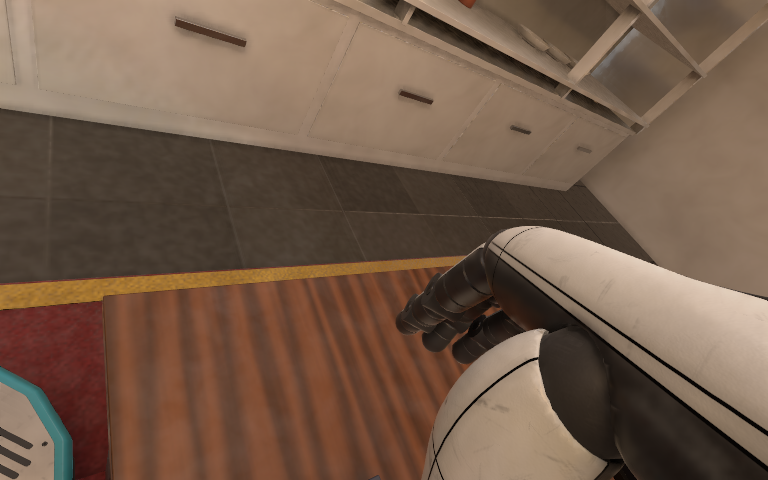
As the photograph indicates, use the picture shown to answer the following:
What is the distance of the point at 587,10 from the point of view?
3310 mm

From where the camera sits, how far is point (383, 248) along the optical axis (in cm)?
201.6

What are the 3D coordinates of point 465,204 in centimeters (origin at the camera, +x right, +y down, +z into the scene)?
(61.2, -26.7, 282.3)

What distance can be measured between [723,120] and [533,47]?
250.0 centimetres

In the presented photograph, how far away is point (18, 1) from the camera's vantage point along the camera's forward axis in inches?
47.33

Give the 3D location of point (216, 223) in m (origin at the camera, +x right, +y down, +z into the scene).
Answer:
(-0.701, -0.069, 1.575)

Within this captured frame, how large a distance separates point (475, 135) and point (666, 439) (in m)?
2.851

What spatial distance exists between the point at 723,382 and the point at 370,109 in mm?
2216

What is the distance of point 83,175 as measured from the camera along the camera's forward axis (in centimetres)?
141.0

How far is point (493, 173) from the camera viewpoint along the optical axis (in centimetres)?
329.5

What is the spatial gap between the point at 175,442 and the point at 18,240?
4.008 feet

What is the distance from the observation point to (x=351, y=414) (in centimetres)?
49.3

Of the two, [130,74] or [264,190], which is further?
[264,190]

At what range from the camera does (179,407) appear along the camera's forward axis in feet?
1.319

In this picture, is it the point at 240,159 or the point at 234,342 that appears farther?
the point at 240,159

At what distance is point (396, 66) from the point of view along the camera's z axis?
1.979 metres

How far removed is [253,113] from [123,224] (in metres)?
0.809

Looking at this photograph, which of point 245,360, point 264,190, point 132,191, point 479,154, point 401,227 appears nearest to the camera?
point 245,360

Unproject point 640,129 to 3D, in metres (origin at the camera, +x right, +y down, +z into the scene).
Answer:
(2.552, -1.100, 3.741)

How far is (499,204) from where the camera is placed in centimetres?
313.3

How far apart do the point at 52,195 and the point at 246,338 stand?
130.0cm

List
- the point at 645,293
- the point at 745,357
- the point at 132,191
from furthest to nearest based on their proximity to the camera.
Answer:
the point at 132,191, the point at 645,293, the point at 745,357

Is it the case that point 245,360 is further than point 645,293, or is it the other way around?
point 245,360
